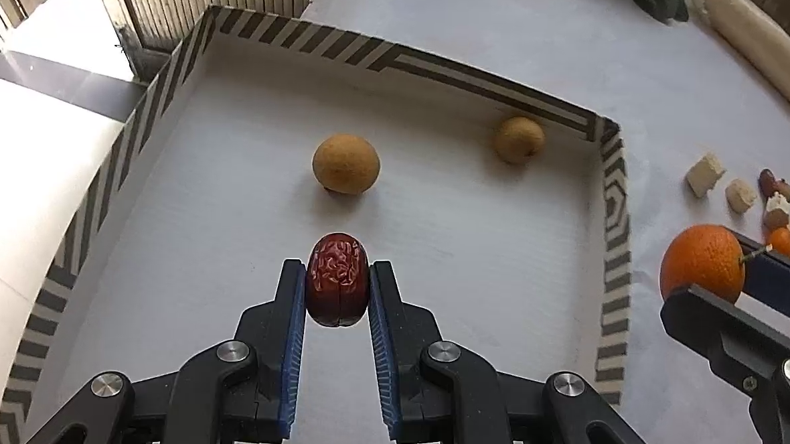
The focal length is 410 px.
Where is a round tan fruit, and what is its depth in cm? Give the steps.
Position in the image: (345, 161)
Edges: (313, 157), (379, 170)
Size in the image = sqrt((379 - 313)**2 + (170 - 157)**2) = 67 px
Real size ~ 2.8 cm
Distance from the camera = focal length * real size / size in the image = 410 * 2.8 / 67 = 17.1 cm
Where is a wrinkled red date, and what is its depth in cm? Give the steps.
Position in the image: (337, 272)
Edges: (337, 233), (337, 325)
Size in the image = 325 - 233 = 92 px
Real size ~ 2.7 cm
Distance from the camera = focal length * real size / size in the image = 410 * 2.7 / 92 = 12.0 cm
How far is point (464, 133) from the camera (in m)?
0.20
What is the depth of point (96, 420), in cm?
5.5
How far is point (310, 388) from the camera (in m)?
0.15
